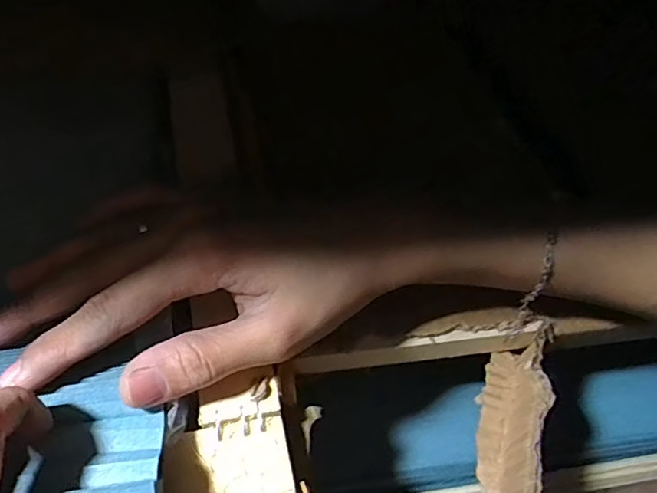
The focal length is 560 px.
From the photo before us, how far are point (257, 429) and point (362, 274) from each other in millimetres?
69

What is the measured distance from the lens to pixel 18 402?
158 millimetres

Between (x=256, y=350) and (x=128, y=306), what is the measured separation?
4.6 centimetres

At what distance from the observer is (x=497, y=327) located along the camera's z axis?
0.27 m

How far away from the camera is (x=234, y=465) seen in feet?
0.64

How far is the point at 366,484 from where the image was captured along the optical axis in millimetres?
294

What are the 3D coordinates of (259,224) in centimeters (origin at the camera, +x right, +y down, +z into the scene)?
(-2.6, -0.8, 20.8)

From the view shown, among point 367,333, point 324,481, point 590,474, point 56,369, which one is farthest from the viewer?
point 590,474

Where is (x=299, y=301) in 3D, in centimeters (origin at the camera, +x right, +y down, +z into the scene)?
(-1.1, 2.0, 19.9)

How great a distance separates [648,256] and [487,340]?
0.250 feet

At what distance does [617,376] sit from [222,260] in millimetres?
271

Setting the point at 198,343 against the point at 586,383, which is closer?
the point at 198,343

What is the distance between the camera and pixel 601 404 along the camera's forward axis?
0.34 metres

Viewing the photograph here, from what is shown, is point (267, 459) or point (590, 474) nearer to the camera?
point (267, 459)

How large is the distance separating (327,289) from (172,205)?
75mm

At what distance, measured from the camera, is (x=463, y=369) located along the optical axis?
0.33 meters

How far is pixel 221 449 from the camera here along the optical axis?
0.20 metres

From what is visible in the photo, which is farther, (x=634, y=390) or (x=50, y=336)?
(x=634, y=390)

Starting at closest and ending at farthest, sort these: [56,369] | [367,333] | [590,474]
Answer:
[56,369] → [367,333] → [590,474]

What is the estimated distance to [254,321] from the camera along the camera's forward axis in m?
0.20

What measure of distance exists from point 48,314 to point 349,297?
10.9cm

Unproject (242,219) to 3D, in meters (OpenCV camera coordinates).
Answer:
(-0.032, -0.010, 0.208)

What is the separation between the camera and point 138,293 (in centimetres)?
18.8
